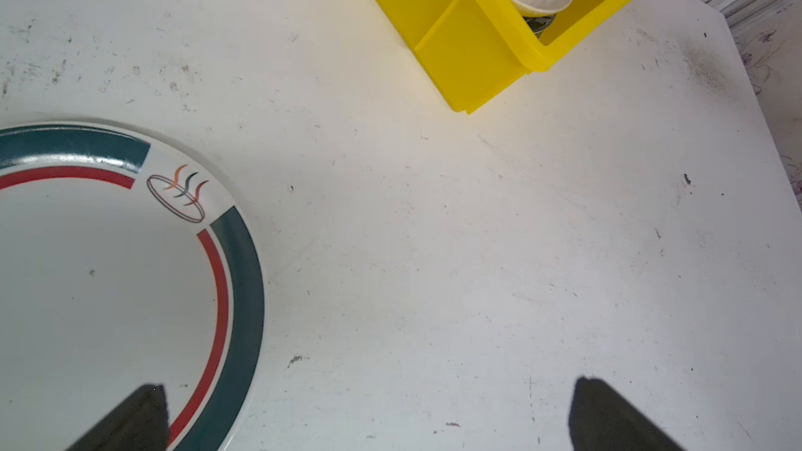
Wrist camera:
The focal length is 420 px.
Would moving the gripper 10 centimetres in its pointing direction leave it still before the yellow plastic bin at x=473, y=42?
yes

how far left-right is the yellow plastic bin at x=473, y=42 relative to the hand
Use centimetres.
right: 7.7 centimetres

